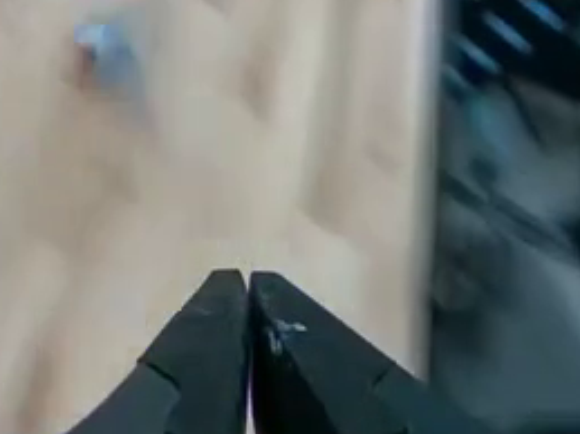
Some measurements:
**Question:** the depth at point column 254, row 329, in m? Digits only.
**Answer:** 0.087

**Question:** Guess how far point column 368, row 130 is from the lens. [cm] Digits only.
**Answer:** 52.5

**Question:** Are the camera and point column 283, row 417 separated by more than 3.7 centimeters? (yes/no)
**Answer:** yes

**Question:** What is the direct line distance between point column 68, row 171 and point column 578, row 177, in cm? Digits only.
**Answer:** 230.0

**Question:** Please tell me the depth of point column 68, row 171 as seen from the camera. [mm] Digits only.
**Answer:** 363

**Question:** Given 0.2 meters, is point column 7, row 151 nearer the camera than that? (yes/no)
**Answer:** no

